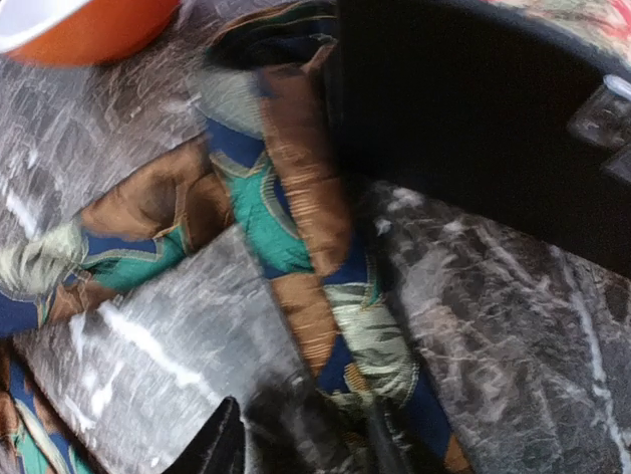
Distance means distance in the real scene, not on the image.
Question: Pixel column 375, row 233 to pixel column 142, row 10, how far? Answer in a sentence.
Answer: Pixel column 375, row 233 and pixel column 142, row 10 sit about 12.6cm from each other.

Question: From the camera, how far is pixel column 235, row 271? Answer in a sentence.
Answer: Pixel column 235, row 271 sits 11.1cm from the camera.

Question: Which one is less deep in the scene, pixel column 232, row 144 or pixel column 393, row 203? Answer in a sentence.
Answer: In the depth comparison of pixel column 232, row 144 and pixel column 393, row 203, the closer one is pixel column 232, row 144.

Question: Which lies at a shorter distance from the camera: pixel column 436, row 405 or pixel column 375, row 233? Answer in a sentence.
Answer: Checking pixel column 436, row 405 against pixel column 375, row 233, the one with less depth is pixel column 436, row 405.

